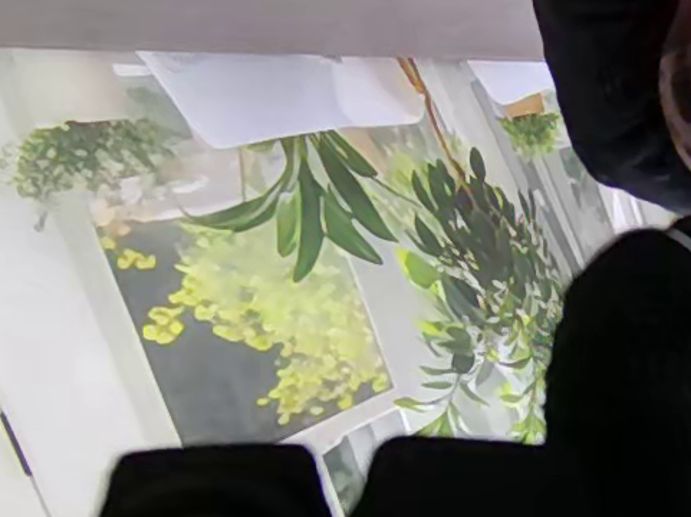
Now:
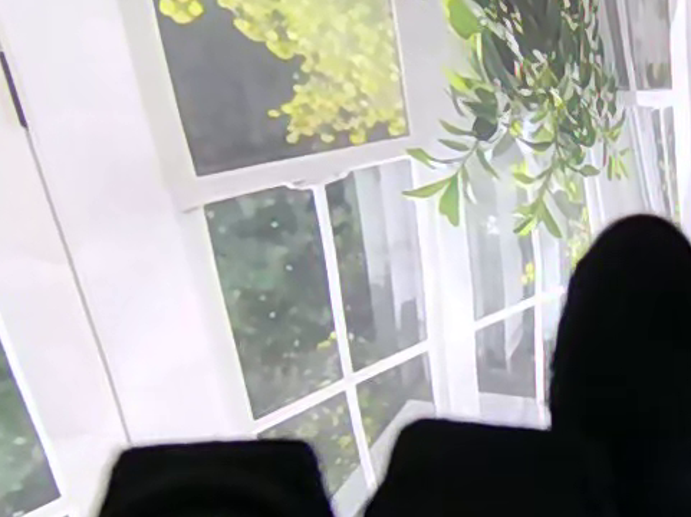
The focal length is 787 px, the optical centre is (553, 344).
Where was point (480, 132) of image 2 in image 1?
[459, 367]
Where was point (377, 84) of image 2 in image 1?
[354, 349]
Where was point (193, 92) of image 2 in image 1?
[184, 401]
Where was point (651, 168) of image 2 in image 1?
hidden
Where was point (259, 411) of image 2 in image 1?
out of view
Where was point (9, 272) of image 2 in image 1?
out of view
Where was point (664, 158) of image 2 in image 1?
hidden
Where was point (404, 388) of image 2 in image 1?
out of view
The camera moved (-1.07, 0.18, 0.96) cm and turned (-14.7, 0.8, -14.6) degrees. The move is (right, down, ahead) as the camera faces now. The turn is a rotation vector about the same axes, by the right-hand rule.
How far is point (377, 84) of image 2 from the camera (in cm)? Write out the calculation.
Match in image 1: (354, 349)
Lens distortion: small
With the camera's turn undone = (354, 349) rotated by (14.7, -0.8, 14.6) degrees = (366, 90)
Shift in x = 366 − 377 = -11 px
Pixels from centre = 366 − 553 = -187 px
Depth = (focal length × move right − pixels from centre × move ahead) / shift = (787 × (-1.07) − (-187) × 0.96) / (-11) = (-842.09 − (-179.52)) / (-11) = -662.57 / (-11) = 60.2 cm
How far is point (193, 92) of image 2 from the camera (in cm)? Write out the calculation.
Match in image 1: (184, 401)
Lens distortion: small
With the camera's turn undone = (184, 401) rotated by (14.7, -0.8, 14.6) degrees = (183, 98)
Shift in x = 183 − 193 = -10 px
Pixels from centre = 183 − 553 = -370 px
Depth = (focal length × move right − pixels from centre × move ahead) / shift = (787 × (-1.07) − (-370) × 0.96) / (-10) = (-842.09 − (-355.2)) / (-10) = -486.89 / (-10) = 48.7 cm
